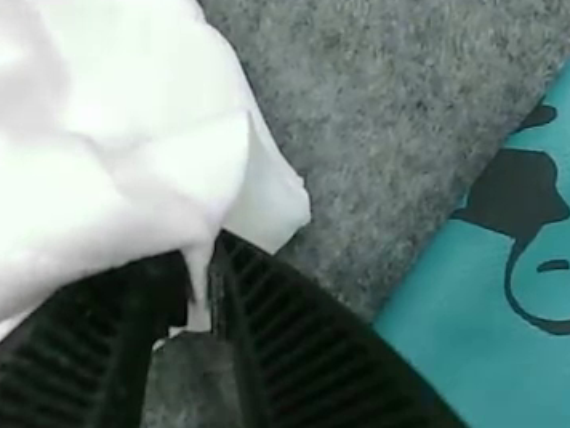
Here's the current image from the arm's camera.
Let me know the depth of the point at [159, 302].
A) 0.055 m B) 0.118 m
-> B
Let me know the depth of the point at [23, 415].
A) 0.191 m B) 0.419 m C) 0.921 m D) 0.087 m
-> D
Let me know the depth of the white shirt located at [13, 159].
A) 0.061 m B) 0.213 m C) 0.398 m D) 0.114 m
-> D
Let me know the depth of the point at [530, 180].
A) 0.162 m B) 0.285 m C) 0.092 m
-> A
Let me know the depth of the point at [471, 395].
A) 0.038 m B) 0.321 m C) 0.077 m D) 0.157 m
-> D
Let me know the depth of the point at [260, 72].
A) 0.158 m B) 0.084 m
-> A
